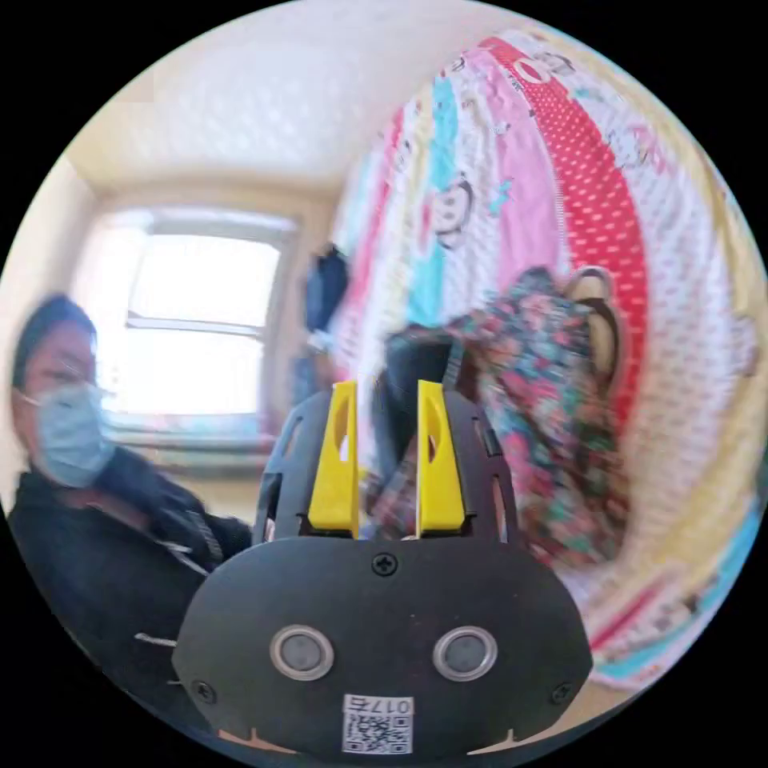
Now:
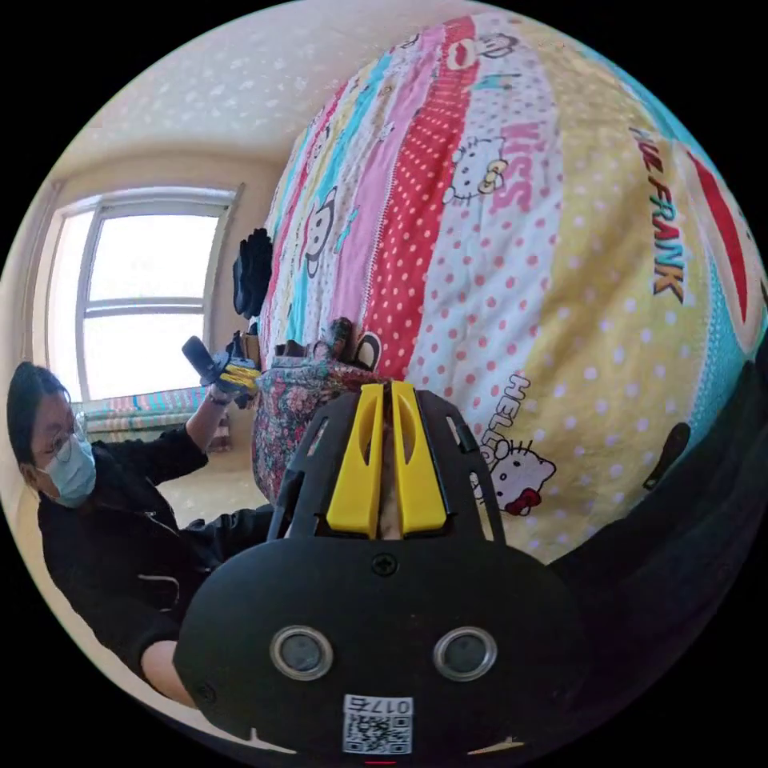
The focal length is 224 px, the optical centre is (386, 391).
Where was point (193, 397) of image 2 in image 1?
[247, 422]
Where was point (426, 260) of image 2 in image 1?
[630, 202]
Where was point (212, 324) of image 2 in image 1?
[273, 350]
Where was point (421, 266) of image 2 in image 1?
[628, 206]
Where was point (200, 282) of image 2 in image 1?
[261, 312]
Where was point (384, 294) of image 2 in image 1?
[594, 232]
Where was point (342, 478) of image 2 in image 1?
moved
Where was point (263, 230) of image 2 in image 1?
[333, 247]
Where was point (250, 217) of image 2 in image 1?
[310, 247]
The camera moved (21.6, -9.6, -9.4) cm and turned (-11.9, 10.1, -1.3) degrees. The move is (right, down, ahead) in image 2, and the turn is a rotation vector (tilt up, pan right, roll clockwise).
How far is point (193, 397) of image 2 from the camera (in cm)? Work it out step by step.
In image 1: (247, 422)
Lens distortion: too large to triangulate
Estimated depth ≈ 132.0 cm
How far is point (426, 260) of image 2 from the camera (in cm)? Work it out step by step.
In image 1: (630, 202)
Lens distortion: too large to triangulate
Estimated depth ≈ 18.4 cm
